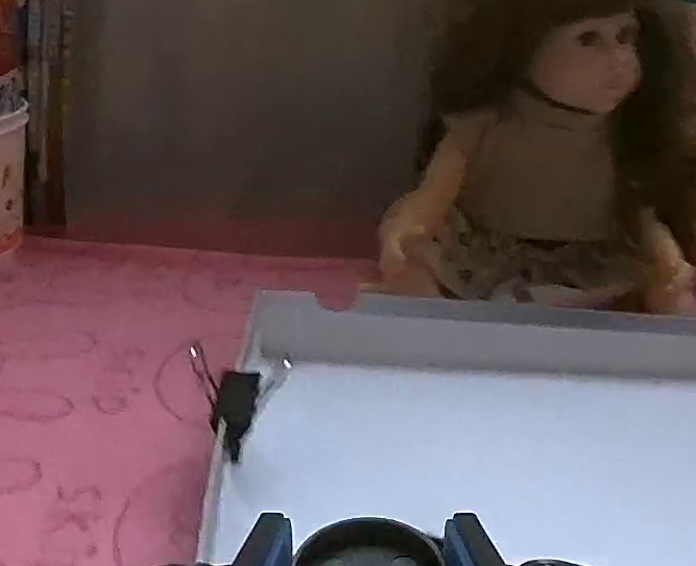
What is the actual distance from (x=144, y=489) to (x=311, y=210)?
0.262 metres

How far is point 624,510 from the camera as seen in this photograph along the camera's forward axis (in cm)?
28.6

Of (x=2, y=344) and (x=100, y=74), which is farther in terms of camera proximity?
(x=100, y=74)

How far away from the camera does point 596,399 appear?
14.04 inches

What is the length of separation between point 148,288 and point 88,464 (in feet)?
0.512

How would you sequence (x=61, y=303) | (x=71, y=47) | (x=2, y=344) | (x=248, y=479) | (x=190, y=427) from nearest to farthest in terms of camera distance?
(x=248, y=479), (x=190, y=427), (x=2, y=344), (x=61, y=303), (x=71, y=47)

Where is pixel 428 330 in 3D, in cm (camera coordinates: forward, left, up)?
(36.7, -3.8, -2.2)

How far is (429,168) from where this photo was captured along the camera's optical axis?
1.483 ft

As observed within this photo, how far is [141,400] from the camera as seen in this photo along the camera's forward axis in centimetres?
33.4

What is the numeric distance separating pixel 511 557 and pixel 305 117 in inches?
12.60

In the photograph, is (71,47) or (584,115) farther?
(71,47)

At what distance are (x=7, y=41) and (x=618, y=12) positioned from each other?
0.331 metres

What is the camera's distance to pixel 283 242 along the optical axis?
0.501m

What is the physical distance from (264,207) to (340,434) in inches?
8.76

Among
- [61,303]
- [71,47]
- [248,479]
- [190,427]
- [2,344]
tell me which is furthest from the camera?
[71,47]

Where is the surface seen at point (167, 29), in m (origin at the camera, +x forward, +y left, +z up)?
(0.471, 0.115, 0.162)

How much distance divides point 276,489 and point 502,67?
0.254 metres

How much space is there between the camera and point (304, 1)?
0.472 meters

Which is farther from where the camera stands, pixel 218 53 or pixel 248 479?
pixel 218 53

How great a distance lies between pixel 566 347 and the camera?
371 millimetres

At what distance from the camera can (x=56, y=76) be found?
1.529 ft

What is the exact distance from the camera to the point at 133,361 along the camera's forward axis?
0.362 meters

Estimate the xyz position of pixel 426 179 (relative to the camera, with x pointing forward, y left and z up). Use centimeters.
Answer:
(45.1, -4.5, 6.1)
